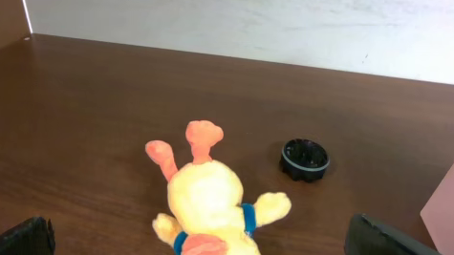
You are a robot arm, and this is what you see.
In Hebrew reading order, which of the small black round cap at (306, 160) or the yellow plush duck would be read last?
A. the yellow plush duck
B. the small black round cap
A
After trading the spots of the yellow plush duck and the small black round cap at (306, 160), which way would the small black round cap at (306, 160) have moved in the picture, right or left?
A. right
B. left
B
